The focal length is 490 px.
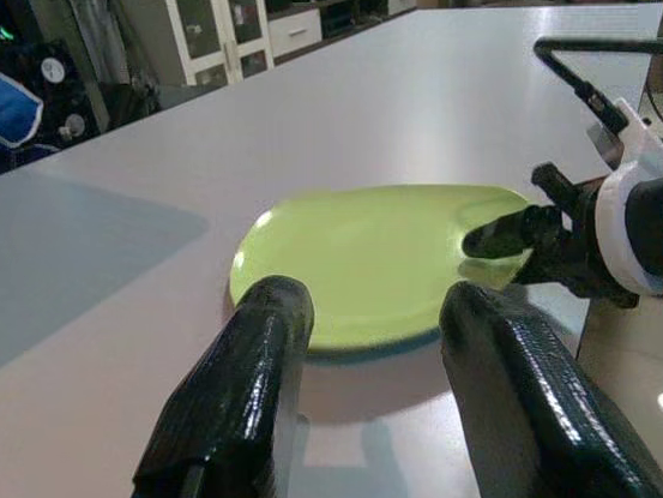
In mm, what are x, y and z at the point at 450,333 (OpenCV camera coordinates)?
(23, 16, 95)

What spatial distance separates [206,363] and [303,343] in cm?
2.8

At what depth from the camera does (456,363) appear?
0.304 feet

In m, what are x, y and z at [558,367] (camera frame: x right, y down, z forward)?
(0.030, 0.016, 0.064)

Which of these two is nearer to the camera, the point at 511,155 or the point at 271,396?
the point at 271,396

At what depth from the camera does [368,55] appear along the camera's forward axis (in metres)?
0.97

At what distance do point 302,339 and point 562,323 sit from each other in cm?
24.4

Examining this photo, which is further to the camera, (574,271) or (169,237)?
(169,237)

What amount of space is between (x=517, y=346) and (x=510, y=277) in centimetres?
25.0

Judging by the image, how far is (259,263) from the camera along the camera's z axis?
370 millimetres

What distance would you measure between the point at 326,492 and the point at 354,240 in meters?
0.21

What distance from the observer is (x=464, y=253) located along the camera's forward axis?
13.43 inches

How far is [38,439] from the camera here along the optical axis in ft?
0.85

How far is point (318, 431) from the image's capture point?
0.24 m

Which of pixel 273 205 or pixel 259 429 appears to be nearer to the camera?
pixel 259 429

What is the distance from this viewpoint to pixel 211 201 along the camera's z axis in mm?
484

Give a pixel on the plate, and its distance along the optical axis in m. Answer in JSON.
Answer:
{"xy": [367, 258], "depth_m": 0.363}

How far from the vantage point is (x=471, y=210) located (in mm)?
380
